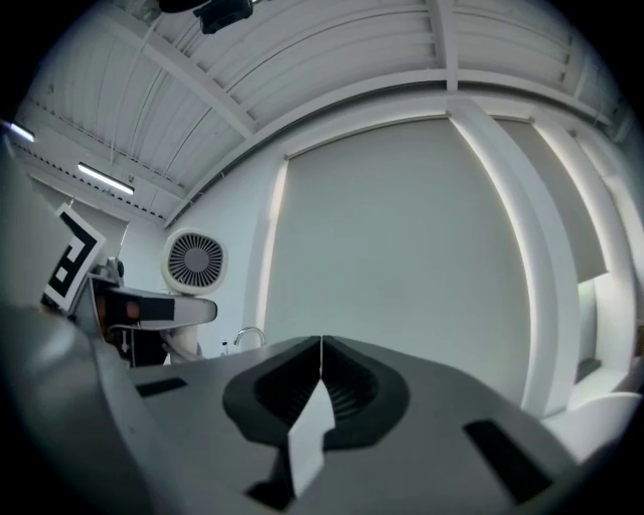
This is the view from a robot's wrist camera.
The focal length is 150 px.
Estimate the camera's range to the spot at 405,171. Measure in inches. 31.8 in
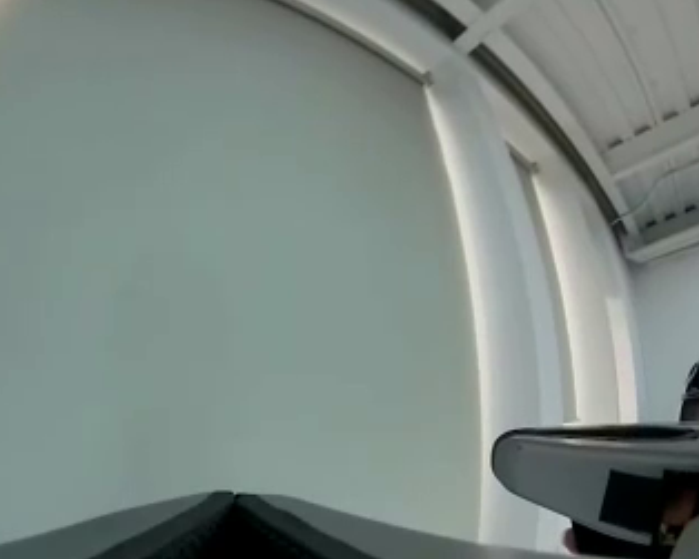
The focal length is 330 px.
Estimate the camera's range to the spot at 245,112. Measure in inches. 28.5 in
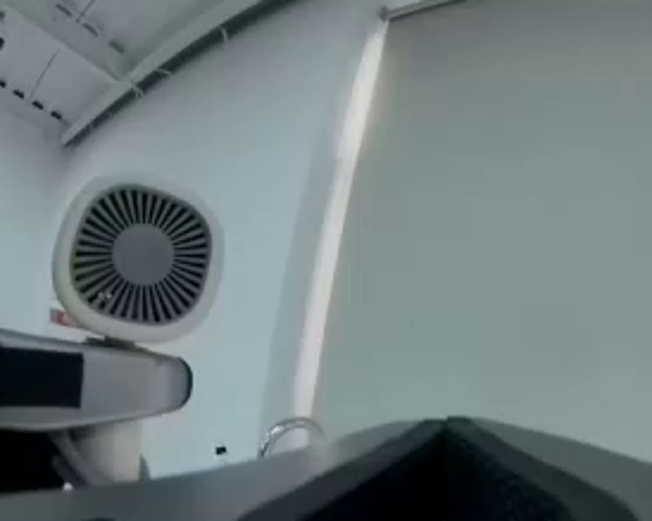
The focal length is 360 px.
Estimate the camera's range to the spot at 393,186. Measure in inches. 40.8 in
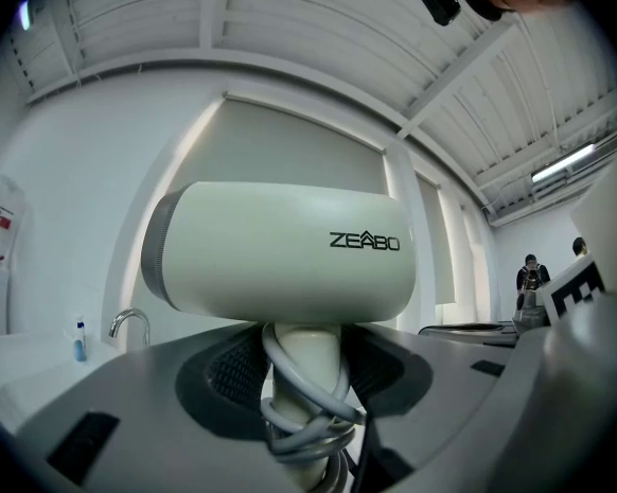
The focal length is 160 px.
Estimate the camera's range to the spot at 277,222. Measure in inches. 2.4 in
